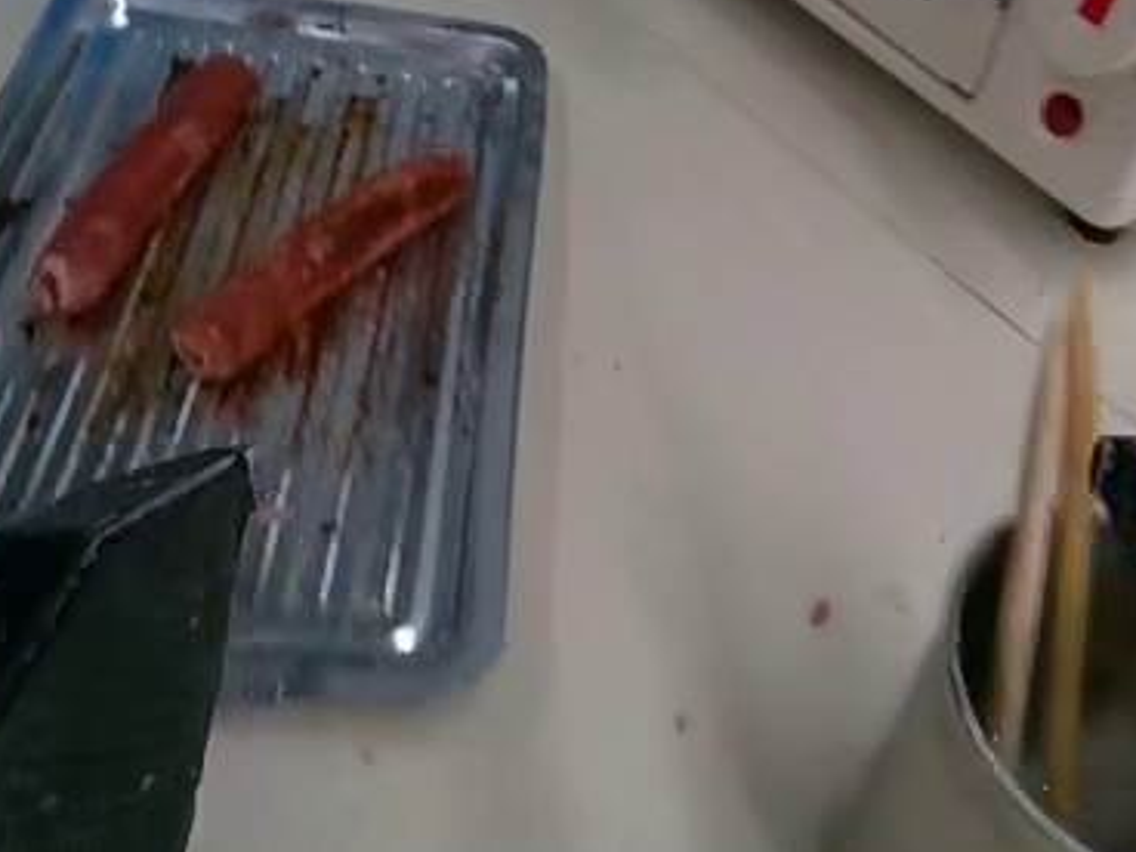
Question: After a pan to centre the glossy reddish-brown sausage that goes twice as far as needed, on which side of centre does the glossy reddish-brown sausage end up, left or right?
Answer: right

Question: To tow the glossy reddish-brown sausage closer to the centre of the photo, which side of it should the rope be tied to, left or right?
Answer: right

